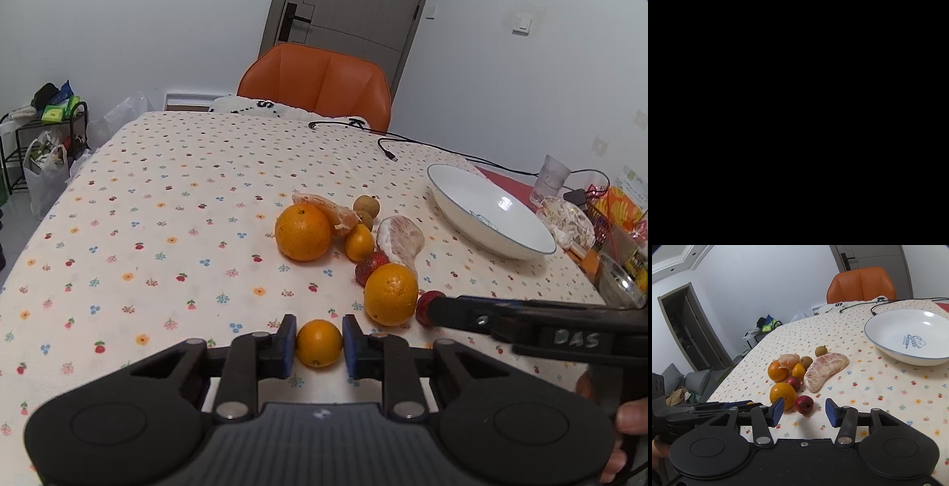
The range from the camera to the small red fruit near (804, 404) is 0.17 m.
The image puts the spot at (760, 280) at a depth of 1.59 m.
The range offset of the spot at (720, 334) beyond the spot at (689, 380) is 0.99 m.
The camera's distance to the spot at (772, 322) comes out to 1.87 m.
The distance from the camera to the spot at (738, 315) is 2.05 m.
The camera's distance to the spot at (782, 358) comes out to 0.25 m.
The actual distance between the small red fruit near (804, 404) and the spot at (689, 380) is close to 1.89 m.
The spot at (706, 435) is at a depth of 0.05 m.
